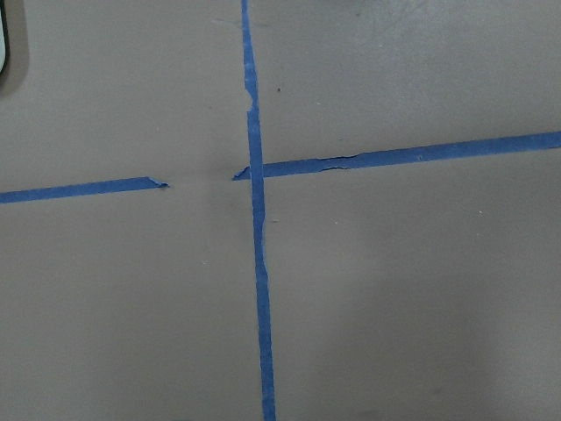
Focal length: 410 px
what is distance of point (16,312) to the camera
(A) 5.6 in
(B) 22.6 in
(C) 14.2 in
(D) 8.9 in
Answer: C
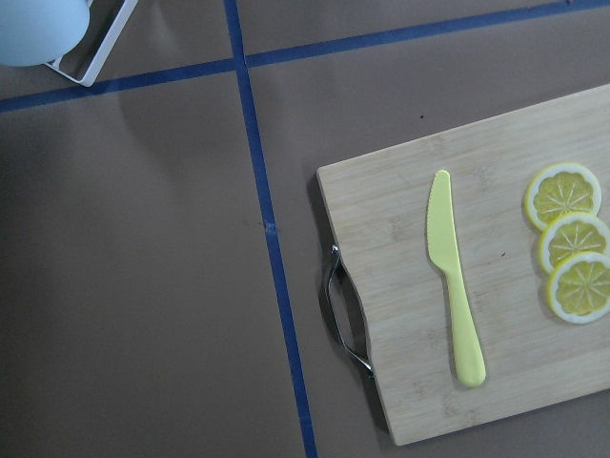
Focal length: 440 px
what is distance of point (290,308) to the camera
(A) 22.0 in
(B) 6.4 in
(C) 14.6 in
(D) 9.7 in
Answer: C
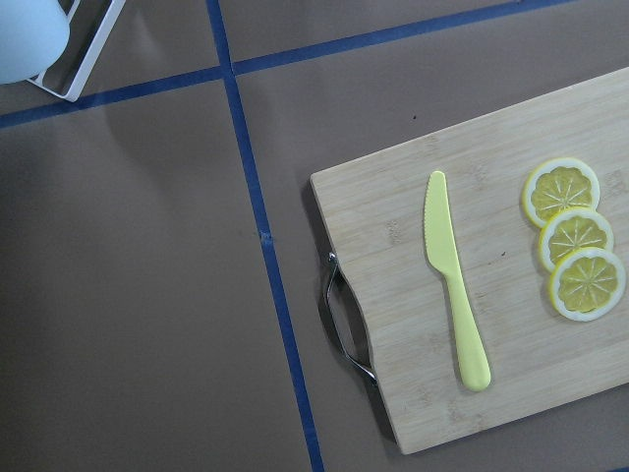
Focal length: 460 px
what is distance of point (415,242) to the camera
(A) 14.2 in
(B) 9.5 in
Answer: A
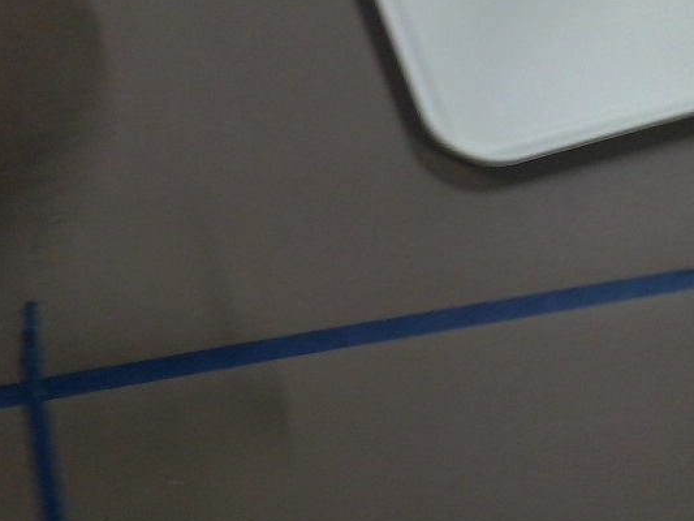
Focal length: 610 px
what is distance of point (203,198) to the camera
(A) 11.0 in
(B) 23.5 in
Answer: A
